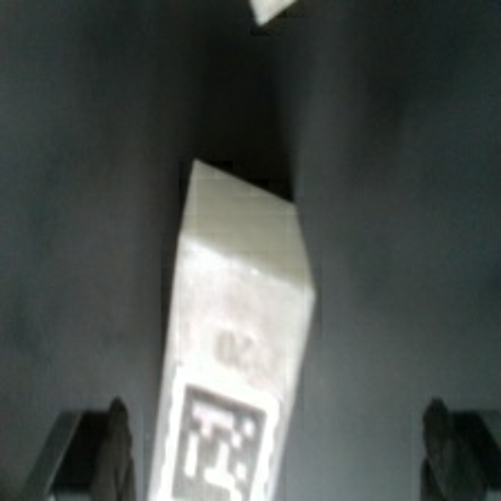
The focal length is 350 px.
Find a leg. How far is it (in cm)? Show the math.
Pixel: (235, 314)
Opposite edges: (169, 330), (304, 345)
Size in pixels = sqrt((304 - 169)**2 + (345 - 330)**2) = 136 px
Real size ~ 3.0 cm
Distance from the camera = focal length * real size / size in pixels = 350 * 3.0 / 136 = 7.7 cm
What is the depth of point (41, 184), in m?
0.099
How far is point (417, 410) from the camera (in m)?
0.122
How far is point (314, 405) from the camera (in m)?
0.120
